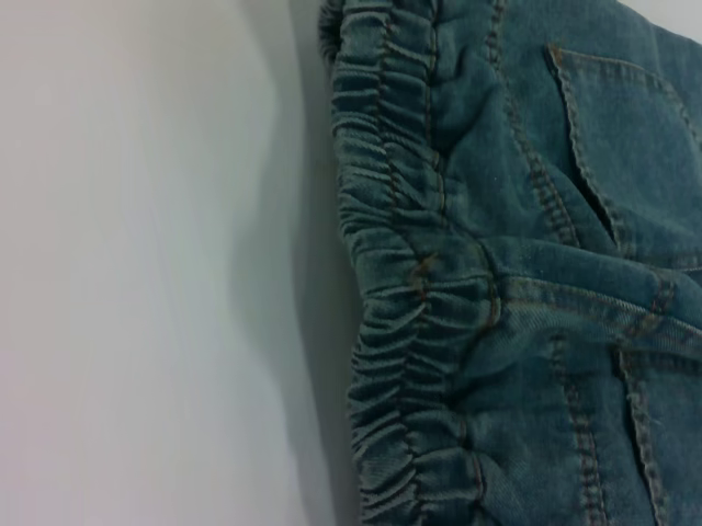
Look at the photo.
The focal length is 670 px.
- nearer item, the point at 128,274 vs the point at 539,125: point at 128,274
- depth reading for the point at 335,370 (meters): 0.209
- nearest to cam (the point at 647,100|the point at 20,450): point at 20,450
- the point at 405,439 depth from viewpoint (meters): 0.198
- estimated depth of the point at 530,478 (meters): 0.221
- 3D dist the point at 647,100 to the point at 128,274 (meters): 0.287
